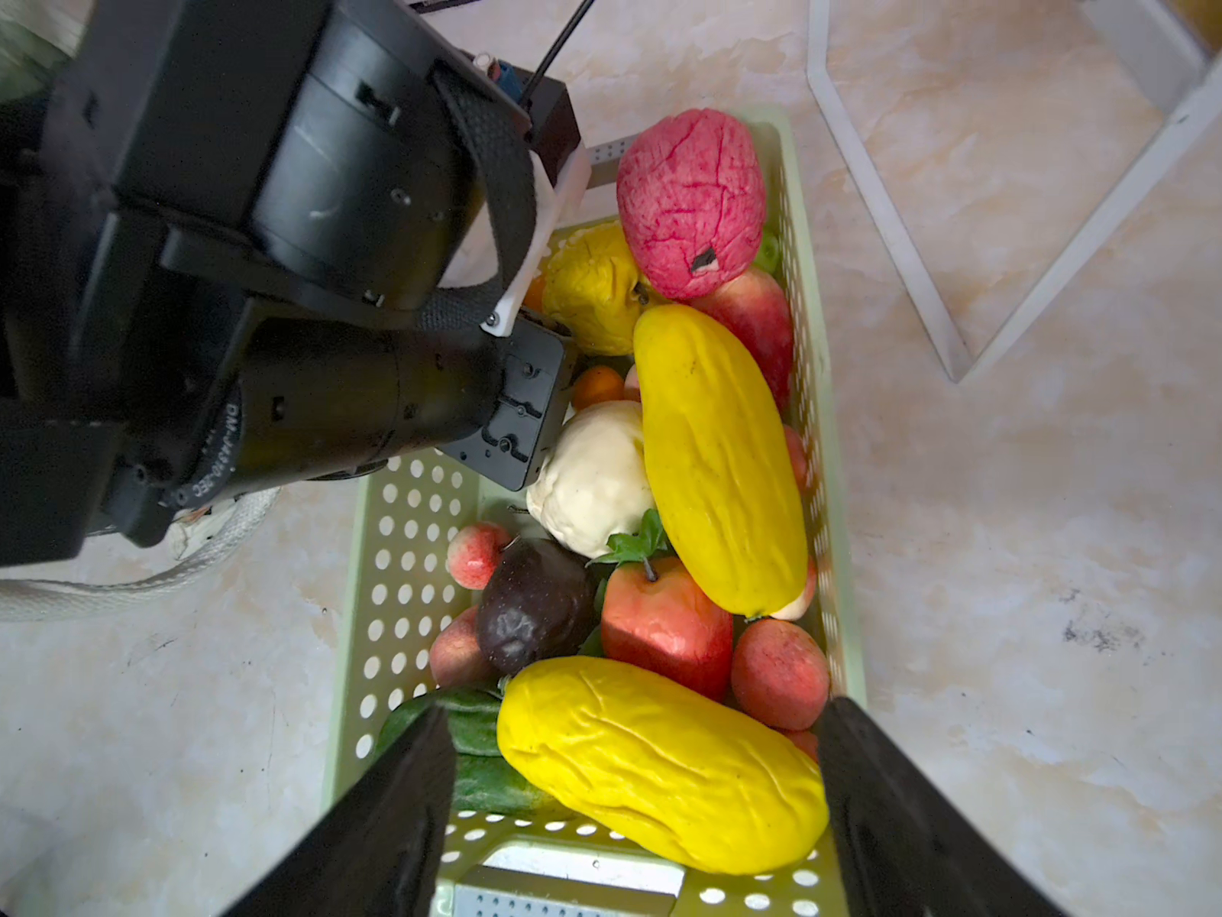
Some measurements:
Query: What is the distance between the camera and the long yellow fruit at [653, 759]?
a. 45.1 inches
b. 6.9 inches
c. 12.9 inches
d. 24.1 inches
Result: b.
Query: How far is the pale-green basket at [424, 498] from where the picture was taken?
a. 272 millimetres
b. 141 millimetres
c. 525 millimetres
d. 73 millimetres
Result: a.
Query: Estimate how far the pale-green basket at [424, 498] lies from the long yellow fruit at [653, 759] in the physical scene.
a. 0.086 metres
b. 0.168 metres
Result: b.
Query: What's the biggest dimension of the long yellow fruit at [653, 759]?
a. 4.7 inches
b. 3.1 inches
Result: a.
